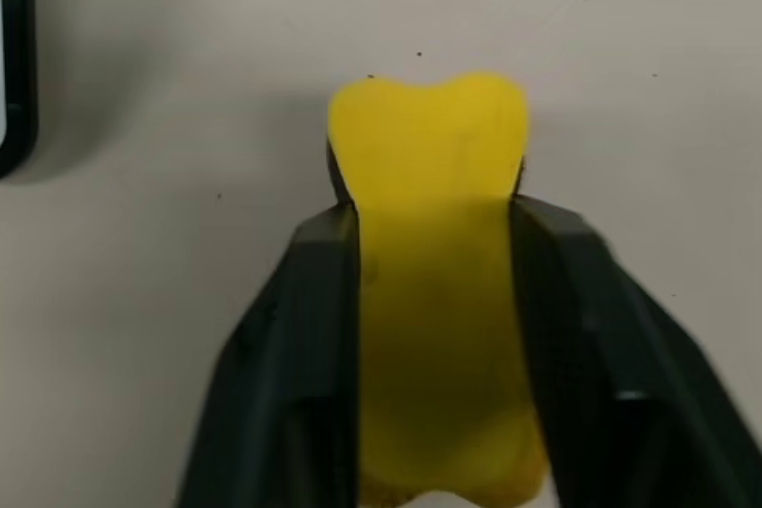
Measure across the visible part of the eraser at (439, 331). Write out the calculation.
True span ≈ 6.2 cm
Edge pixels: (426, 85), (448, 490)
Span in the image = √((448 − 426)² + (490 − 85)²) = 406 px
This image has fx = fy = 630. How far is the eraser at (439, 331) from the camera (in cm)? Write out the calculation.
Distance = focal length × true span ÷ span in the image = 630 × 6.2 ÷ 406 = 9.6 cm
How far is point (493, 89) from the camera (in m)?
0.108
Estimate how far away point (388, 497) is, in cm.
8.9
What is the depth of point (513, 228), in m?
0.095
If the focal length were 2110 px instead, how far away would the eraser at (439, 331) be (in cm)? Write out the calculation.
Distance = focal length × true span ÷ span in the image = 2110 × 6.2 ÷ 406 = 32.2 cm
